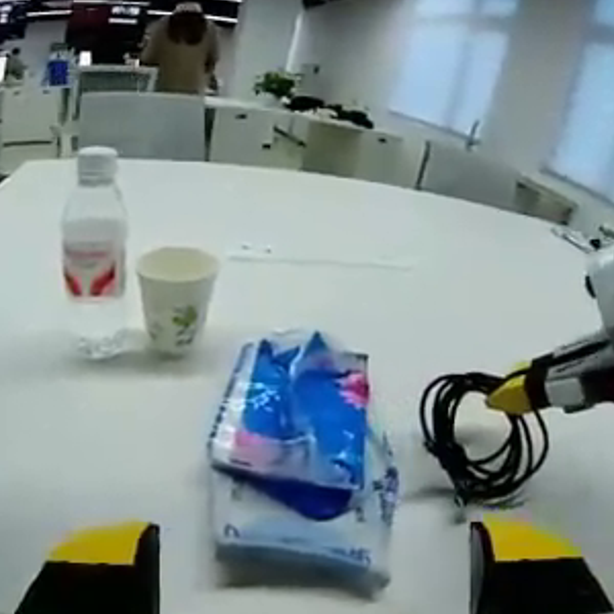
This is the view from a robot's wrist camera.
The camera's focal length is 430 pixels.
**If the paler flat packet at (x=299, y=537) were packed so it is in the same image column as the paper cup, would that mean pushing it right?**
No.

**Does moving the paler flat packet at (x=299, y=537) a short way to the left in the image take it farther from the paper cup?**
No.

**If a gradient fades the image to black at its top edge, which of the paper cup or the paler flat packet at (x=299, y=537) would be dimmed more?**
The paper cup.

